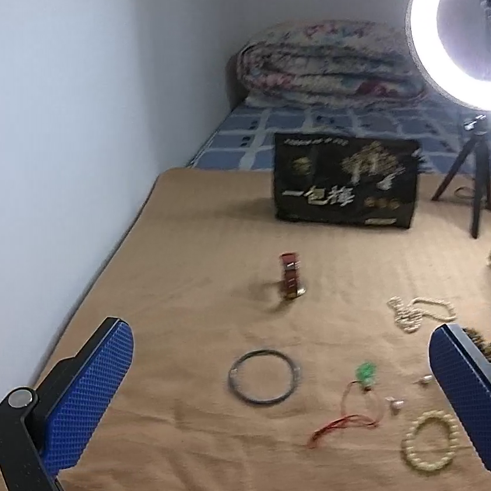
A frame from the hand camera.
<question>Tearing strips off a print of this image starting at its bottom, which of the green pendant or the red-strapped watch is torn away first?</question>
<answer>the green pendant</answer>
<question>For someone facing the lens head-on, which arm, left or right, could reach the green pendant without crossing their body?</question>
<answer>left</answer>
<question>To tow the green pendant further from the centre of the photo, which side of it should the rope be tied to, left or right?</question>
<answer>right</answer>
